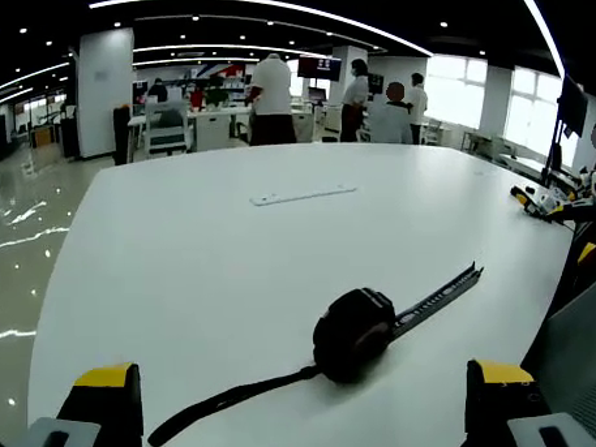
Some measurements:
Q: Tell me the distance between pixel (474, 343) and the white table located at (176, 265). Answer in m. If it isn't there, say "NOT_FOUND".
A: 0.450 m
Q: Estimate the real-world distance between pixel (421, 297) and pixel (325, 396). Answer in m.
A: 0.210 m
Q: Compute the depth of pixel (462, 206) in camera coordinates. Answer in m.
A: 0.684 m
